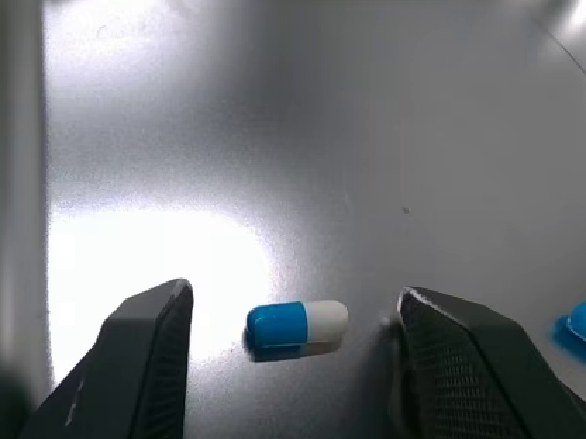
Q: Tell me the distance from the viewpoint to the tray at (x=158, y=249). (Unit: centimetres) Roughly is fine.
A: It's about 10 centimetres away.
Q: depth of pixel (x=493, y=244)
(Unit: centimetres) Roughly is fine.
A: Looks like 12 centimetres.
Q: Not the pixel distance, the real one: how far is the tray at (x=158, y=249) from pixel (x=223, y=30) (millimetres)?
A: Straight line: 60 millimetres.
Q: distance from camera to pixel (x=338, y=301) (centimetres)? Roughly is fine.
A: 10 centimetres or so.
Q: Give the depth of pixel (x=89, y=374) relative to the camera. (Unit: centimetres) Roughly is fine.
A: Looks like 7 centimetres.
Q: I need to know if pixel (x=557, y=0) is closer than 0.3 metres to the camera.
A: yes
